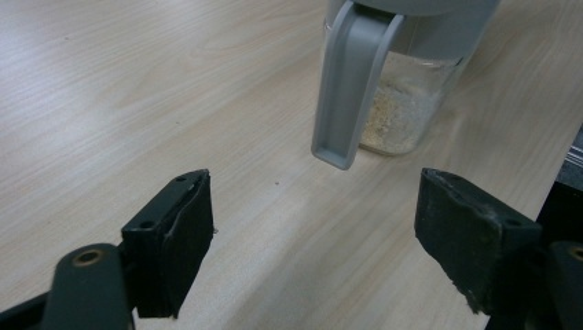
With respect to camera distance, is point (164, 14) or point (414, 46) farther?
point (164, 14)

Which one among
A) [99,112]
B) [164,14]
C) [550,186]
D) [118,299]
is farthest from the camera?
[164,14]

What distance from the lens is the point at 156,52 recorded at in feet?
0.811

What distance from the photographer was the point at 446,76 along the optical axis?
0.139m

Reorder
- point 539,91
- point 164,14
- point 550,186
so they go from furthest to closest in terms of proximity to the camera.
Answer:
point 164,14, point 539,91, point 550,186

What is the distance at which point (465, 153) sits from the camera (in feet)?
0.614

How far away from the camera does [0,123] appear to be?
193mm

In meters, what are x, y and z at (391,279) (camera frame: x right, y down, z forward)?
(0.046, 0.053, 0.139)

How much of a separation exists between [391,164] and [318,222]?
60mm

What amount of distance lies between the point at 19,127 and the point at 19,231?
8.2 centimetres

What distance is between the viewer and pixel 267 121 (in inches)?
7.89

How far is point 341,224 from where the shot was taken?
155 mm

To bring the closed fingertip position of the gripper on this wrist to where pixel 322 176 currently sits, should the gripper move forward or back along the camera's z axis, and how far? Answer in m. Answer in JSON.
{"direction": "forward", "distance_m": 0.061}

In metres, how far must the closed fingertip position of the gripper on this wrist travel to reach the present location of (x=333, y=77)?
0.045

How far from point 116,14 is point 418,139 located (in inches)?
11.70

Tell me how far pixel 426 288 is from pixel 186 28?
27.7 centimetres

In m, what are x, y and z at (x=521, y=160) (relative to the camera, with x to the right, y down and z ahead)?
(0.143, -0.003, 0.184)

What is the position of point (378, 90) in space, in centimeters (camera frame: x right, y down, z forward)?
(4.3, -3.7, 14.8)

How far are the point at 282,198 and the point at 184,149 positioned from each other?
7.0 cm

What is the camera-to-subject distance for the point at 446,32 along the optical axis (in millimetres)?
117

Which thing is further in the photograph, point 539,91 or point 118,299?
point 539,91

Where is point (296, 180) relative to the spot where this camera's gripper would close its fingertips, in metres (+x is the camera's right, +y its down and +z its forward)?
(-0.007, 0.001, 0.058)

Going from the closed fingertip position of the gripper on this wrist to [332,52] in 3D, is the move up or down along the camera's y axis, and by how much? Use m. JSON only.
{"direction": "up", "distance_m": 0.051}

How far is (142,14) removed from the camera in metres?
0.286

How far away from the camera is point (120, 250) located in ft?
0.220

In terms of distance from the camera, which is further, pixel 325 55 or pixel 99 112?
pixel 99 112

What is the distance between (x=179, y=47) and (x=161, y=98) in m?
0.066
